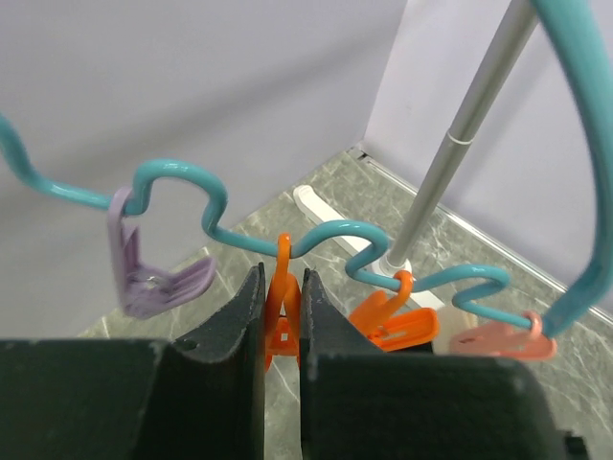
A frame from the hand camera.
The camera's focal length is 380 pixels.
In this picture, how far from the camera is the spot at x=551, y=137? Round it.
0.52 m

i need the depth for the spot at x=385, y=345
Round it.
0.15 m

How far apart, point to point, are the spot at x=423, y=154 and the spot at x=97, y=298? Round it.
0.55 m

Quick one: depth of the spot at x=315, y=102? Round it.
0.53 m

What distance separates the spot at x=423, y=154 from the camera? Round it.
0.67 m

